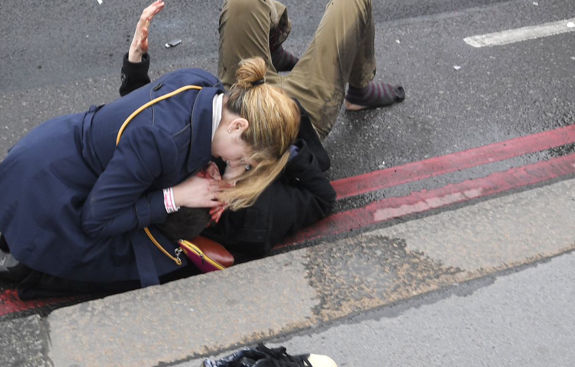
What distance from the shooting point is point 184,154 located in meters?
2.47

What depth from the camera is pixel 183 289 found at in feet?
8.57

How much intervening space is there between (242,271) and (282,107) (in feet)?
2.48

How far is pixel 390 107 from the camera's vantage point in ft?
13.4

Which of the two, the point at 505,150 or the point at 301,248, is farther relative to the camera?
the point at 505,150

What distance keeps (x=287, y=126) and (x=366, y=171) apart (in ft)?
4.10

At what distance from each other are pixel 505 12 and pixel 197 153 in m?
3.54

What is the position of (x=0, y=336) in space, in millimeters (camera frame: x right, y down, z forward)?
(-1138, 607, 2376)

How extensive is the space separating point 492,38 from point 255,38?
220cm

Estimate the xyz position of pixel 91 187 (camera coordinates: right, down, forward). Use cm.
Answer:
(-81, 2, 254)

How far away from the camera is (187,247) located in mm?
2692

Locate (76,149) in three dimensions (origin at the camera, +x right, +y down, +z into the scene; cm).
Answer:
(-86, -14, 251)

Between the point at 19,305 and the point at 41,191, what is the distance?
636 mm

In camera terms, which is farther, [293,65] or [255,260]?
[293,65]

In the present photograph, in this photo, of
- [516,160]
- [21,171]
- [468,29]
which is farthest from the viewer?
[468,29]

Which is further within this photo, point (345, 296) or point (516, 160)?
point (516, 160)

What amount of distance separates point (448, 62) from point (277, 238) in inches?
87.1

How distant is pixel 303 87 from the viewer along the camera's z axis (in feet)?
10.9

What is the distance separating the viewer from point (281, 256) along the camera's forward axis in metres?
2.81

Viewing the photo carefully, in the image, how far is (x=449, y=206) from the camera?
3366 mm

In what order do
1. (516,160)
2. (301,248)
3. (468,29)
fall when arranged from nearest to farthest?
(301,248) < (516,160) < (468,29)

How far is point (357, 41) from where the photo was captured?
351 centimetres

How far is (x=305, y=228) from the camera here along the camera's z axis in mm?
3238
